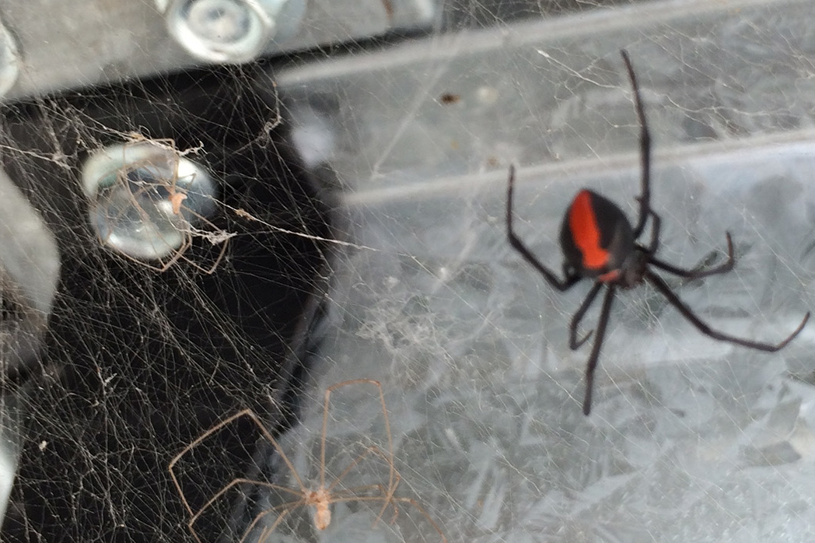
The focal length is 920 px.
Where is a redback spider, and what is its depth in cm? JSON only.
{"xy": [621, 258], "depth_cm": 10.2}
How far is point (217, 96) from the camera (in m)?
0.103
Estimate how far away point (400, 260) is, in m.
0.109
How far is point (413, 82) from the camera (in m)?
0.105
